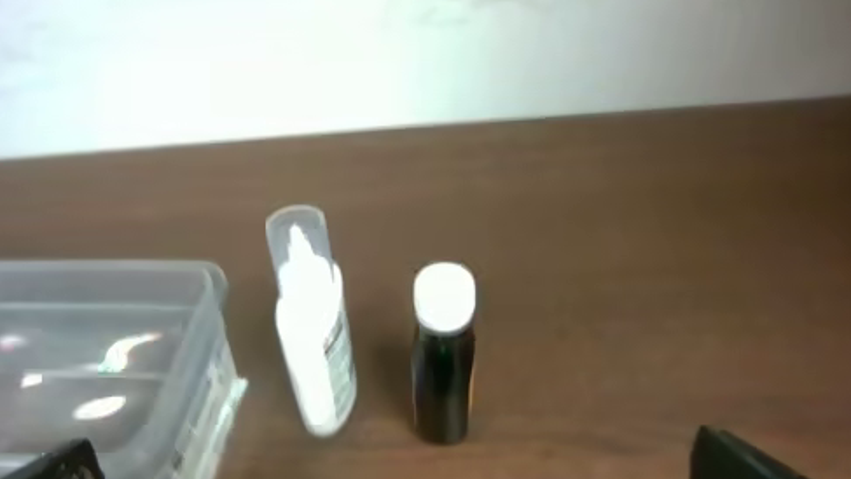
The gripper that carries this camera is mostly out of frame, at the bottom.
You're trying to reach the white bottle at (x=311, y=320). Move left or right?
left
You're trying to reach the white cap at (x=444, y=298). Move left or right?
right
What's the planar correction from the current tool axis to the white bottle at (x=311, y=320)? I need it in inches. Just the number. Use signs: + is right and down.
(-1.2, 3.0)
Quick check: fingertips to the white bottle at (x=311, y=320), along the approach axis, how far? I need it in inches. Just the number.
7.0
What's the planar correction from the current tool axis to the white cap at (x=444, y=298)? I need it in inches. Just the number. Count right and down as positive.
(1.3, 2.3)
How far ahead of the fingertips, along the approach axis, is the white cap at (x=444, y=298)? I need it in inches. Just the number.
6.8
